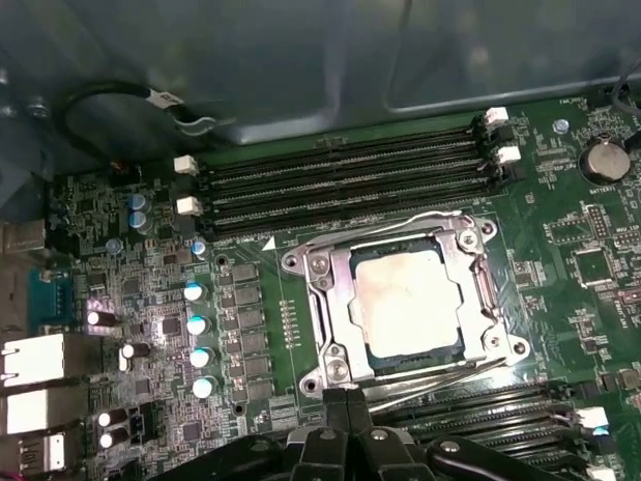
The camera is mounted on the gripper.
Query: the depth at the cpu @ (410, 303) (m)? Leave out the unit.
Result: 0.179
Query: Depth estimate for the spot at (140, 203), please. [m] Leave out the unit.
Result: 0.191
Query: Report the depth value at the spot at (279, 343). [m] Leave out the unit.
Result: 0.183
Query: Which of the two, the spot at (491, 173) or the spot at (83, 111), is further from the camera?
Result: spot at (491, 173)
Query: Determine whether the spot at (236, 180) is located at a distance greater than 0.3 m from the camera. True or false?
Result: False.
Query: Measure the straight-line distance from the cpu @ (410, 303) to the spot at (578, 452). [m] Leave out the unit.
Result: 0.086
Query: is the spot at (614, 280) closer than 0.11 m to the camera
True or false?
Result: False.
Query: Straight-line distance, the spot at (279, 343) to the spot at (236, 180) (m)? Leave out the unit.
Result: 0.079
